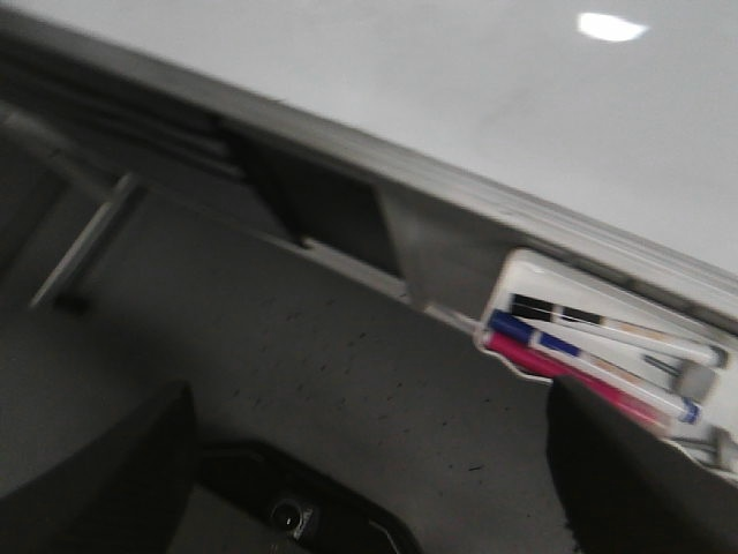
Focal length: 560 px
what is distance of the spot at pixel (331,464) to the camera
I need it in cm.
The camera is 104.6 cm from the spot at pixel (331,464).
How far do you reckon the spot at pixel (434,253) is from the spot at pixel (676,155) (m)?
Looks like 0.291 m.
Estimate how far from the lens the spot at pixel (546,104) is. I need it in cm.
About 25.3 cm from the camera.
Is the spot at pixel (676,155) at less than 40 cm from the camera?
yes
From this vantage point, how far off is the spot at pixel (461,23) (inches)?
About 10.0 in from the camera.
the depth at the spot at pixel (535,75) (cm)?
I'd say 25.0 cm.
